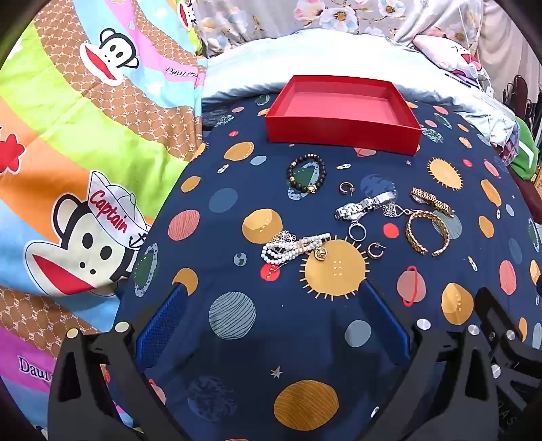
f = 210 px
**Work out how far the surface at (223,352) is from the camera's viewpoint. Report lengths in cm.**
16.0 centimeters

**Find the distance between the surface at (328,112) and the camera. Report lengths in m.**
0.365 meters

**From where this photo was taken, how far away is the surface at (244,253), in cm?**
21.9 centimeters

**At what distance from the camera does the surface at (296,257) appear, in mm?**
208 millimeters

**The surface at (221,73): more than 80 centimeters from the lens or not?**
nope

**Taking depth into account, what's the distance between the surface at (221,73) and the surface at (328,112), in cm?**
43.2 centimeters

